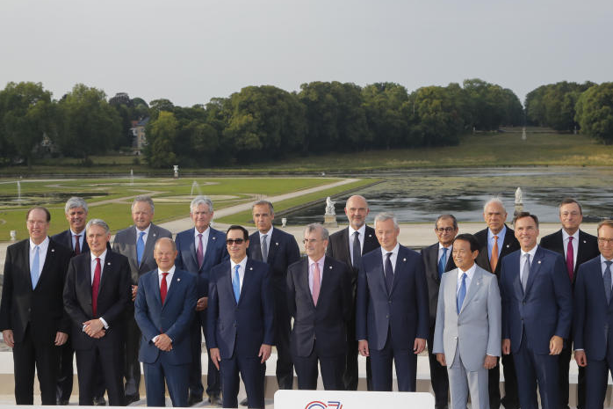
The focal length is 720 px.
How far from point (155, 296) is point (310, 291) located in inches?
49.8

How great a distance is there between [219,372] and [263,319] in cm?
92

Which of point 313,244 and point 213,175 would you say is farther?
point 213,175

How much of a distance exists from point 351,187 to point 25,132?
4906cm

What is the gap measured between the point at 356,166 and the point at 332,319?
73.7m

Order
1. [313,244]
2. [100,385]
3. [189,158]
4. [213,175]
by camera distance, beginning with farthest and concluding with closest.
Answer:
[189,158]
[213,175]
[100,385]
[313,244]

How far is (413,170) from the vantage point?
229 ft

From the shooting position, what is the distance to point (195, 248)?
671cm

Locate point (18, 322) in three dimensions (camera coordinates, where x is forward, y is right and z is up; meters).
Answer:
(6.20, -2.45, -1.00)

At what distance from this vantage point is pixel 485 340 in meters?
5.47

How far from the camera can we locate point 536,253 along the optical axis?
5494 mm

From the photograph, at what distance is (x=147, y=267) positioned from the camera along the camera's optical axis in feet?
21.9

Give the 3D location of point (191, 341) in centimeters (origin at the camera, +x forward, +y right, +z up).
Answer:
(606, -96, -115)

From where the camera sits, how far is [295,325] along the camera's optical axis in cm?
588

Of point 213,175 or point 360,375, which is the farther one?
point 213,175

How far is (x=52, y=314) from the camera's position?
20.4ft

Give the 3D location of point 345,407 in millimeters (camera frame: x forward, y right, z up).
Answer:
(4881, 267, -1384)

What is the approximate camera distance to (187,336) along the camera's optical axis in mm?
5923

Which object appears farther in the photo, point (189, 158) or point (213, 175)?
point (189, 158)

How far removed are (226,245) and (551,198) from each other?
33.1 m

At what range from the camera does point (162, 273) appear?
5.91 metres

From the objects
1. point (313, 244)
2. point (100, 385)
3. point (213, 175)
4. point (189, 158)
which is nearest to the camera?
point (313, 244)

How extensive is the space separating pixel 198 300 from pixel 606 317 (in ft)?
10.8
